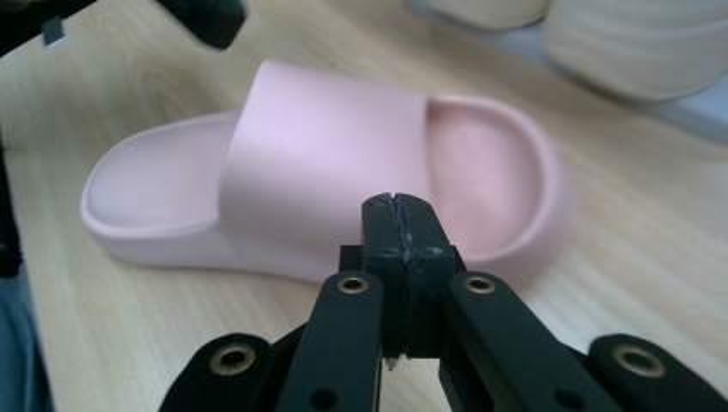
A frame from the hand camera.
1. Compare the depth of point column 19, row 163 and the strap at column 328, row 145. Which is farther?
point column 19, row 163
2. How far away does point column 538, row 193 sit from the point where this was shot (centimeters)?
15.2 cm
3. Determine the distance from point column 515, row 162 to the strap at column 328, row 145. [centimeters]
8.2 cm
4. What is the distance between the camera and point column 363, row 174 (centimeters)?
14.0 cm
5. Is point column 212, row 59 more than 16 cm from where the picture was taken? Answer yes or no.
yes
